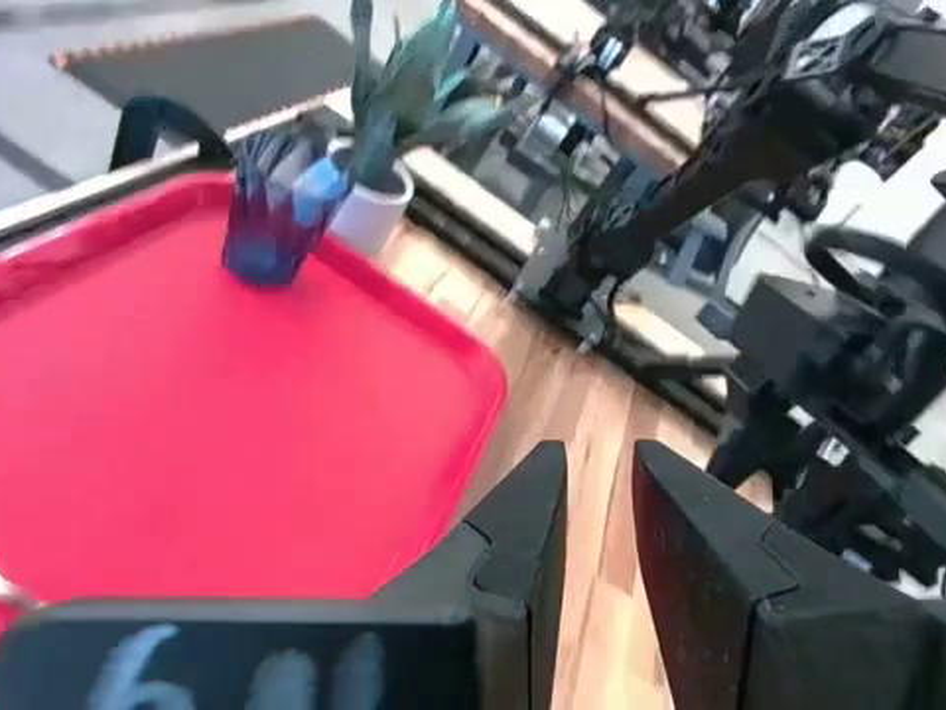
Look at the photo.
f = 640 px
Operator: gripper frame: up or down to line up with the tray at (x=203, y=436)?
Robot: It's down in the gripper's frame.
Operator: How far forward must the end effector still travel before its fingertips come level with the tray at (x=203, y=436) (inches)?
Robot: That'd be 11.9 inches.
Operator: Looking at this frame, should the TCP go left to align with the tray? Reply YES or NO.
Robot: YES
